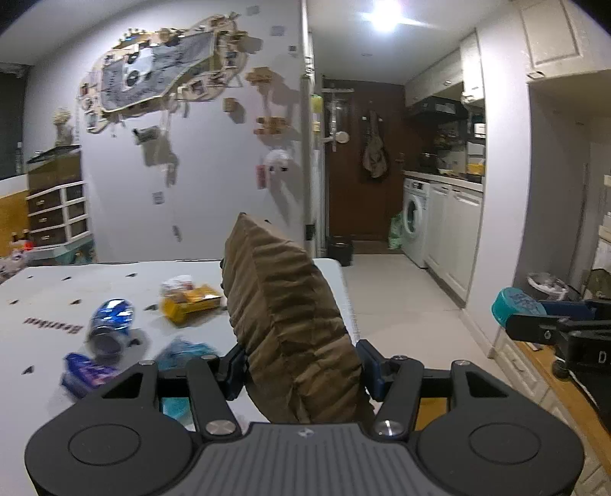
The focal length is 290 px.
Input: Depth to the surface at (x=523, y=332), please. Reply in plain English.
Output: I'd estimate 0.144 m.
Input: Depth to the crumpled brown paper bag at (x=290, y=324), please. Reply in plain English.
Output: I'd estimate 0.106 m.
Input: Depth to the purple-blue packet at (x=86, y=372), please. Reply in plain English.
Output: I'd estimate 0.251 m.
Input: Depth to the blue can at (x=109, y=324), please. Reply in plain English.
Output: I'd estimate 0.330 m.
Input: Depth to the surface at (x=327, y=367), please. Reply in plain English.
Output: I'd estimate 0.104 m.
